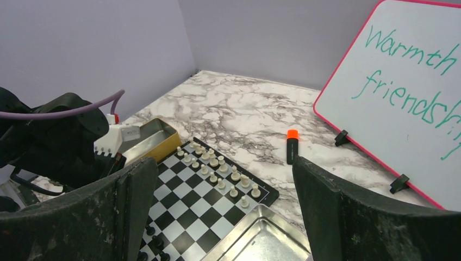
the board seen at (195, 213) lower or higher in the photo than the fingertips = lower
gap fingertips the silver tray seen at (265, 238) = 0.31 m
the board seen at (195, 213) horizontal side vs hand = left
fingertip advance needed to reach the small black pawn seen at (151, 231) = 0.05 m
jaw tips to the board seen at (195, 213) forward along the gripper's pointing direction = 0.09 m
